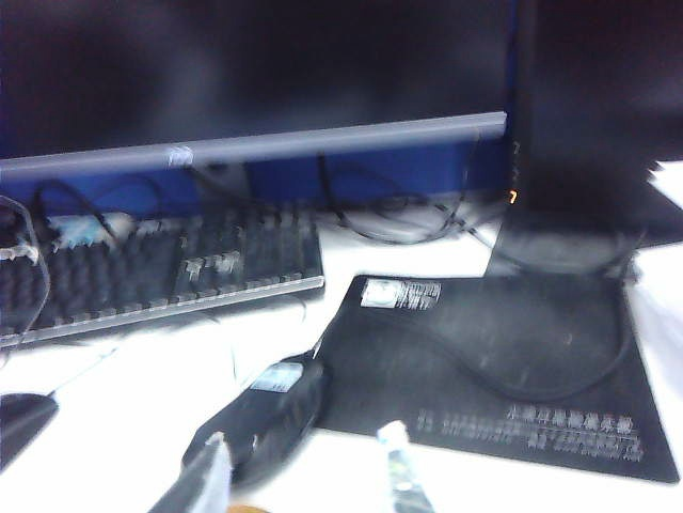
### Depth check: which is nearer the camera, the spot at pixel (567, 452) or the spot at pixel (45, 192)? Use a full sentence.
The nearer to the camera, of the spot at pixel (567, 452) and the spot at pixel (45, 192), is the spot at pixel (567, 452).

### Calculate the distance from the spot at pixel (45, 192) to the spot at pixel (545, 337). Round it. Use a full sentence.
The distance from the spot at pixel (45, 192) to the spot at pixel (545, 337) is 57 centimeters.

### the camera and the spot at pixel (545, 337) more than 80 centimeters apart?
No.

### How far is the spot at pixel (32, 291) to the spot at pixel (567, 452)? Round it. Use a full sentence.
The straight-line distance between the spot at pixel (32, 291) and the spot at pixel (567, 452) is 47 centimeters.

### Find out if the spot at pixel (443, 422) is farther than 20 centimeters from the camera
Yes.

### Checking: how far is the spot at pixel (32, 291) from my camera right now? Round it. Use a full sentence.
From the lens, the spot at pixel (32, 291) is about 46 centimeters away.

